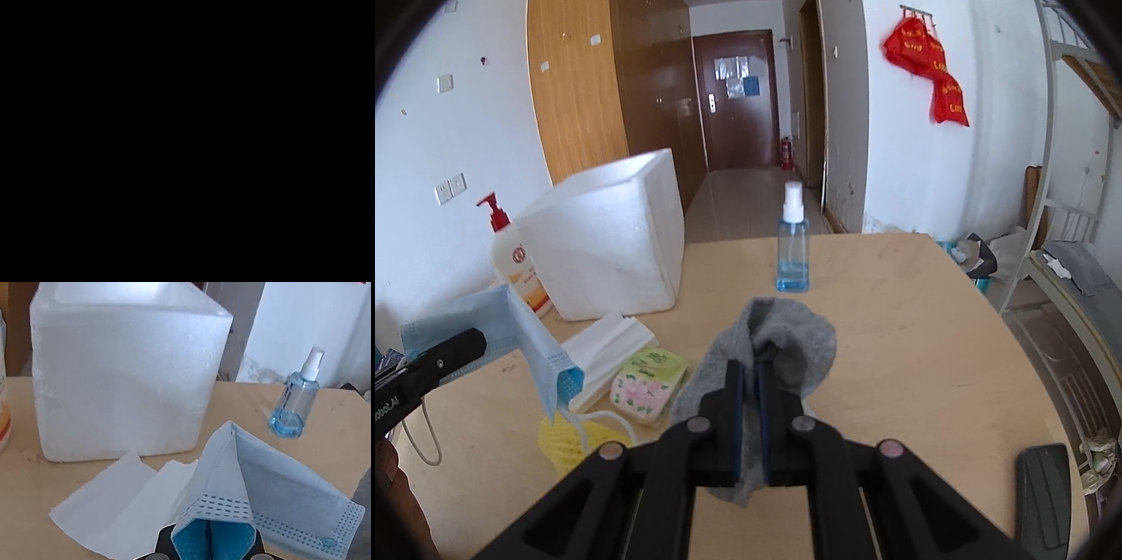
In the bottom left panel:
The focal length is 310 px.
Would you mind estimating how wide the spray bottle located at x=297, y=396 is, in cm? 4.3 centimetres
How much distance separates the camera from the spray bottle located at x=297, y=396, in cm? 39.3 centimetres
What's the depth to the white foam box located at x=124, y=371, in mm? 255 millimetres
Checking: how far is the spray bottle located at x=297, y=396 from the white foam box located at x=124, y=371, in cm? 23.2 centimetres
